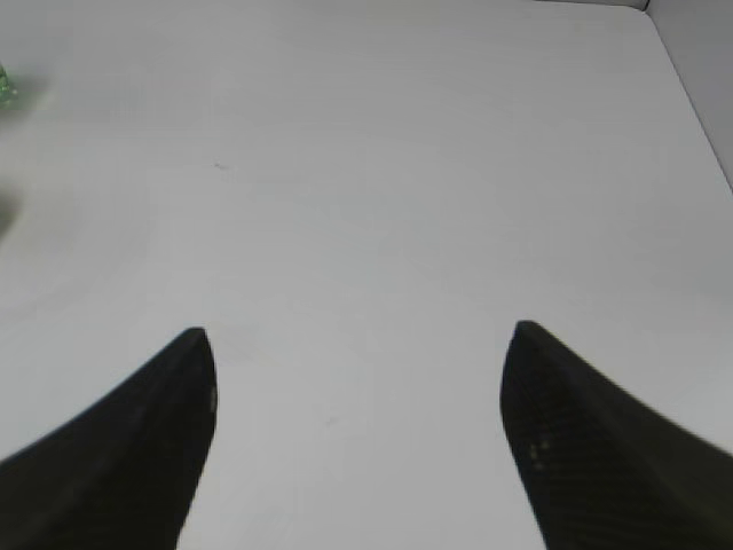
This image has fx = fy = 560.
[request] The spot at (x=347, y=298) closer than the spot at (x=550, y=178)? (Y/N)
[reply] Y
[request] The spot at (x=503, y=248) closer than the spot at (x=395, y=107)? (Y/N)
[reply] Y
[request] Estimate depth: the spot at (x=4, y=134).
[reply] 46.5cm
[request] What's the camera's distance to the spot at (x=21, y=149)?
[reply] 45.4cm
[request] Looking at this photo, what's the depth of the spot at (x=356, y=174)?
[reply] 44.5cm
